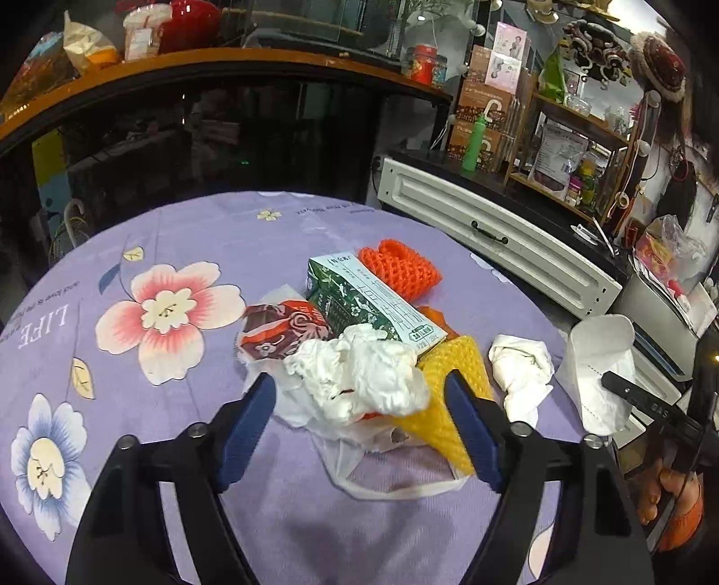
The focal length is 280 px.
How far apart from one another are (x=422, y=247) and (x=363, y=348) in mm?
250

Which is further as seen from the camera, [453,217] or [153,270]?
[453,217]

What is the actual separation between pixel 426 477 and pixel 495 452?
108 mm

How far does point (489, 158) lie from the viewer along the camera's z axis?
2.488ft

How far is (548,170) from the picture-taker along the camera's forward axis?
0.614 meters

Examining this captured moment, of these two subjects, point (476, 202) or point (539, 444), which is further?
point (476, 202)

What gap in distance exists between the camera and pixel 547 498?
13.0cm

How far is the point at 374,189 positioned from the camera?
127.5 cm

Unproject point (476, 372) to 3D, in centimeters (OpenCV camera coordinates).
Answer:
(7.8, 4.7, 16.9)

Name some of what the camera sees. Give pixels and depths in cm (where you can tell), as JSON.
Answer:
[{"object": "smaller crumpled white tissue", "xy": [521, 368], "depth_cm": 20.2}, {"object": "green-and-white carton", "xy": [372, 301], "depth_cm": 19.0}, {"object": "crumpled white tissue wad", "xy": [359, 373], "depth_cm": 13.3}, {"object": "yellow foam net sleeve", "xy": [469, 363]}, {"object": "orange foam net", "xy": [404, 266]}, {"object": "red-and-brown snack wrapper", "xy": [279, 328], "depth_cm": 17.7}]

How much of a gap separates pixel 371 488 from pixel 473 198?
2.246ft

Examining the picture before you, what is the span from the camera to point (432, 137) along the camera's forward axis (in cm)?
92.3

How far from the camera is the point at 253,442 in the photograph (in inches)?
3.25

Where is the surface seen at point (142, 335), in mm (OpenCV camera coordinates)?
(-192, 30, 187)

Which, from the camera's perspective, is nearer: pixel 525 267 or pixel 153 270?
pixel 153 270

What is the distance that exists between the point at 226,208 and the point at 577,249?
741 mm

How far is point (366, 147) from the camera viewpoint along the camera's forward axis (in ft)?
3.805

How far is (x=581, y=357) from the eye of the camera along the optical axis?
0.198 metres
